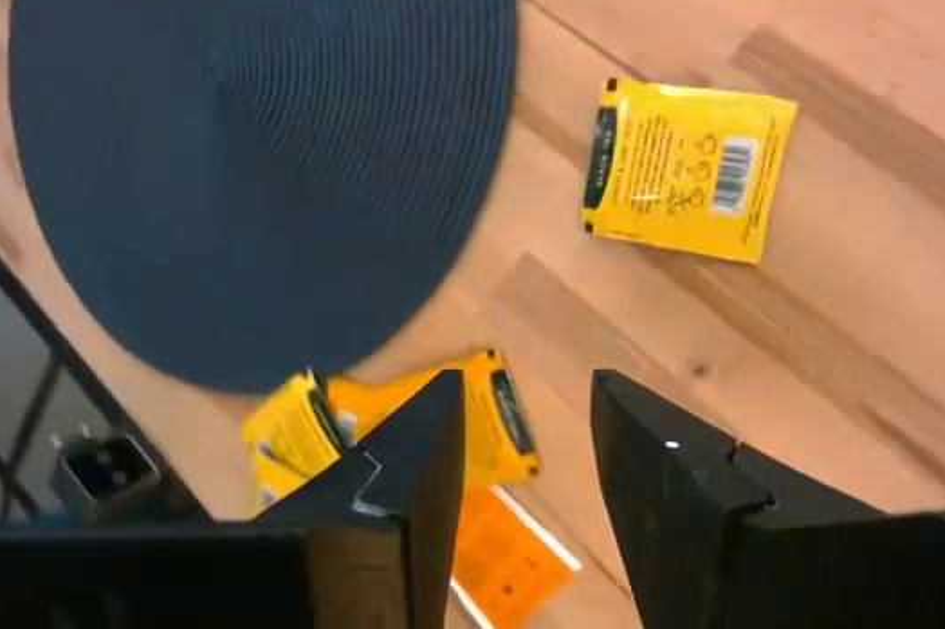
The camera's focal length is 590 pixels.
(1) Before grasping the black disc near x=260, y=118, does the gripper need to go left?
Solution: Yes.
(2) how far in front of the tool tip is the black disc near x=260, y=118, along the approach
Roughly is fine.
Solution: Roughly 0.25 meters.
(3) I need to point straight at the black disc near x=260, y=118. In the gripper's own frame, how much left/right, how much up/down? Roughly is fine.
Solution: Left: 0.14 meters, then up: 0.04 meters.
